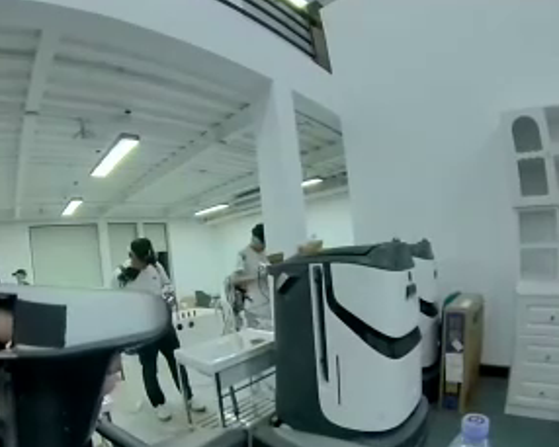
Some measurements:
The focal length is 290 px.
Input: the spot at pixel [327, 149] further than 9 feet from cam
(yes/no)
Output: yes
Input: How far do you reckon the spot at pixel [417, 387] is from the spot at pixel [327, 149]? I need it in feet. Leave out the unit.
Output: 11.8
Input: Which one is deeper in the image, the spot at pixel [85, 79] or the spot at pixel [470, 381]?
Output: spot at pixel [85, 79]
Input: I'm wondering how far the spot at pixel [499, 364] is from the spot at pixel [470, 381]. I need it in feet. Leave out the unit.
Output: 1.7
Input: Which of the spot at pixel [417, 387] and the spot at pixel [499, 364] is at the front, depth-wise?
Output: spot at pixel [417, 387]
